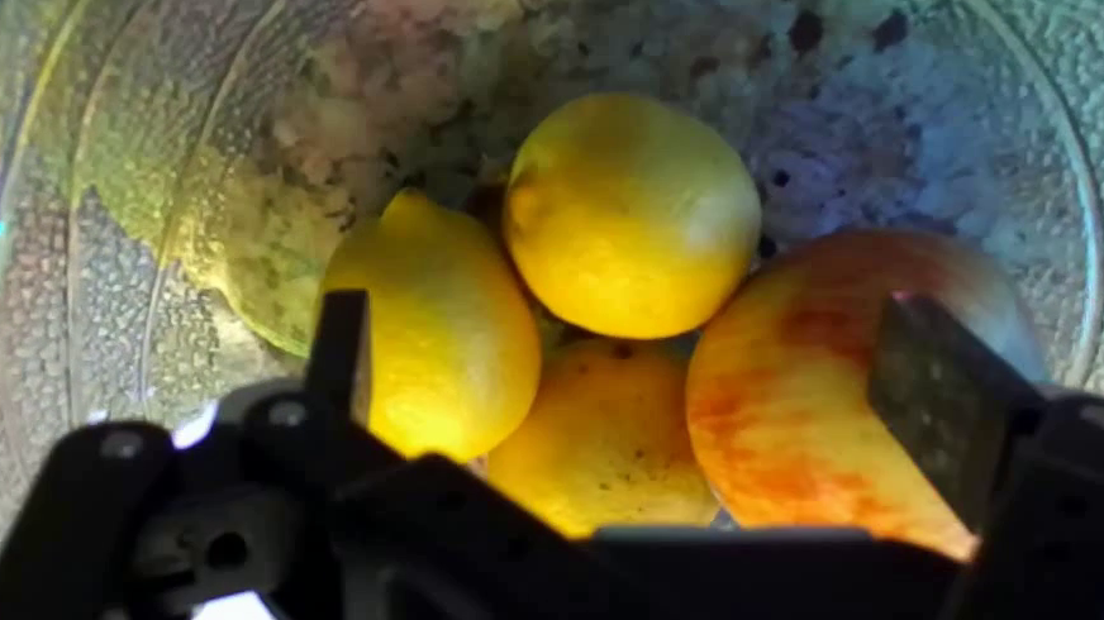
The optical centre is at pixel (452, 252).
Input: Assuming the axes x right, y down, z forward, what is the location of the red-orange apple in cm relative to the camera?
Output: (7.1, 4.3, 18.8)
Input: Roughly where is the lemon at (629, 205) relative to the camera, in cm? Use x right, y down, z forward for the axes and give x, y, z.
Output: (3.8, -1.0, 20.2)
